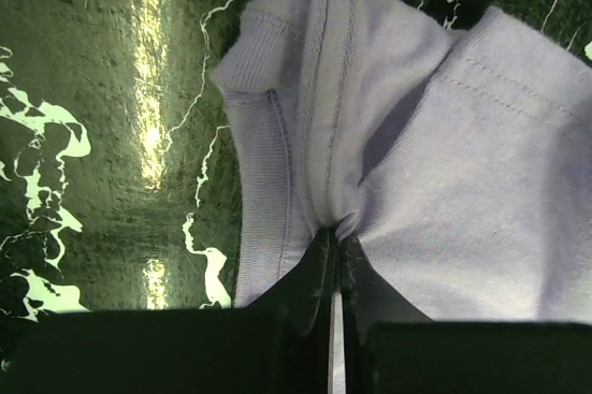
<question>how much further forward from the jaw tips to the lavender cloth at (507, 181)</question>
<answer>11 millimetres</answer>
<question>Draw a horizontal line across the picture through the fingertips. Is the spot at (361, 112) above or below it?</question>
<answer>above</answer>
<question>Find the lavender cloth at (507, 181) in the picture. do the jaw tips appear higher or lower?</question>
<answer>lower</answer>
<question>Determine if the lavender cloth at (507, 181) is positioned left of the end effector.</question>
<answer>no</answer>
